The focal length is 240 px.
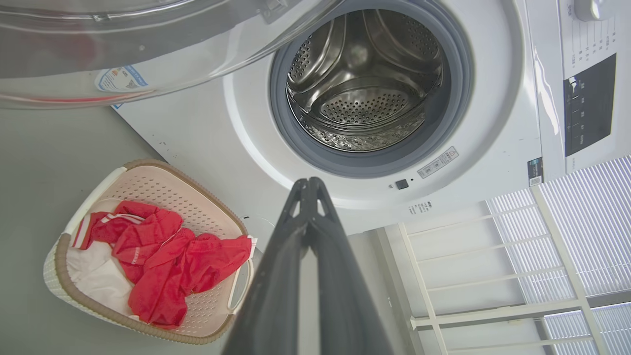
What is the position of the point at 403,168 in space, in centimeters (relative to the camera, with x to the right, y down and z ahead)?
(18.7, -0.4, 50.9)

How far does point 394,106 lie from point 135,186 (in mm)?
744

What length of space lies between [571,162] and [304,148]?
51.3cm

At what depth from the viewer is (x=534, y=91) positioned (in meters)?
0.37

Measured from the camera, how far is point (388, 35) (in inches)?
26.66

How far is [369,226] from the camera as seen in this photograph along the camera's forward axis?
593mm

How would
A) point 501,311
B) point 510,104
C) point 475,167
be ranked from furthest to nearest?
1. point 501,311
2. point 475,167
3. point 510,104

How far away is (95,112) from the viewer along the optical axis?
0.49m

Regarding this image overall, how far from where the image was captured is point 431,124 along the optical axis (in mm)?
454

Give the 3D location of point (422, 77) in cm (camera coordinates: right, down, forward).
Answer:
(32.2, -27.9, 71.1)

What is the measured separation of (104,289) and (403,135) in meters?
0.61

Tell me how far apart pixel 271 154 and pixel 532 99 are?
0.48m

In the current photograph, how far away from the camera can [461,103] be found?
0.41 m

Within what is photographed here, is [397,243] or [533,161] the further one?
[397,243]

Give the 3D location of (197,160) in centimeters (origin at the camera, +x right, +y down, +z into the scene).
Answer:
(-26.3, -2.3, 54.5)

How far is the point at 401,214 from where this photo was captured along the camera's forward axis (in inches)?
21.89

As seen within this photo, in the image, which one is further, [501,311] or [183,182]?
[501,311]

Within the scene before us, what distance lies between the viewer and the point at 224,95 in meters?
0.44

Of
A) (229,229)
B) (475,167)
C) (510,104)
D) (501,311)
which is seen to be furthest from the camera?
(501,311)

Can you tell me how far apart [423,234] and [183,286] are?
1.87m

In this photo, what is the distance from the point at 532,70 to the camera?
1.166 feet

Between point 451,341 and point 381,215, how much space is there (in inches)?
76.09

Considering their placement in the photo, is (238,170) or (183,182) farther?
(238,170)
